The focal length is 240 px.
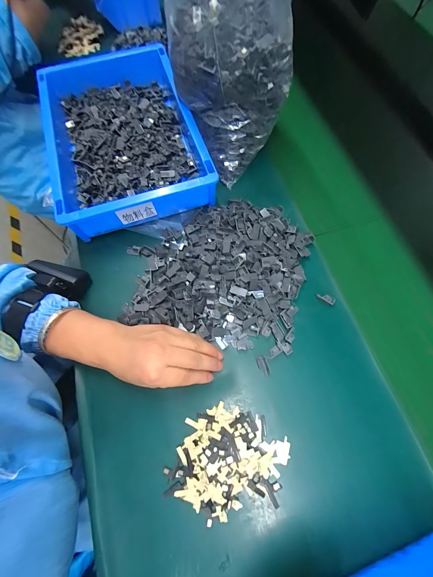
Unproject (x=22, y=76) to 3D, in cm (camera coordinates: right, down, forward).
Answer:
(-38.9, -42.6, 48.2)

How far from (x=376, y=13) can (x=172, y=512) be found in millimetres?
946

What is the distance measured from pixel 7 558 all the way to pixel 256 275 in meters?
0.316

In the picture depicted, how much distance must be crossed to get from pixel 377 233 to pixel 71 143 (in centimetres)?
92.0

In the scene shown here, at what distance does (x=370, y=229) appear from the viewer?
83.3cm

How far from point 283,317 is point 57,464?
0.884ft

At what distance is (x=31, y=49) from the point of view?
454 millimetres

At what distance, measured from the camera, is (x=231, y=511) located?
9.90 inches

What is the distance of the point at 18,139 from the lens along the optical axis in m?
0.578

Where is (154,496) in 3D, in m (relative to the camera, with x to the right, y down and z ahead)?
(-0.066, 0.219, 0.255)

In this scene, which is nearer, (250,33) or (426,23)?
(250,33)

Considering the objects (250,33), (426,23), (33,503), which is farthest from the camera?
(426,23)

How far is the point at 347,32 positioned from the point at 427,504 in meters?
0.817

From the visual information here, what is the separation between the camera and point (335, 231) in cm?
83.1

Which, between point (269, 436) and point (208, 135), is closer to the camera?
point (269, 436)

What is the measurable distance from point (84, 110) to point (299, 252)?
0.433m

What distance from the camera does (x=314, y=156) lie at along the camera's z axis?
0.687 metres

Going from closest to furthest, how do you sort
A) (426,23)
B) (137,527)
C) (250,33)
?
(137,527)
(250,33)
(426,23)

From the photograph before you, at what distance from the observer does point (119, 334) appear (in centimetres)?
26.8

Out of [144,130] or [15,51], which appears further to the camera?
[15,51]

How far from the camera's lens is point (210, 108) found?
1.091 ft

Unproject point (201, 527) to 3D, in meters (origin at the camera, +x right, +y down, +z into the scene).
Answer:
(-0.015, 0.245, 0.247)

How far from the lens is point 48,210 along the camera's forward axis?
674 mm
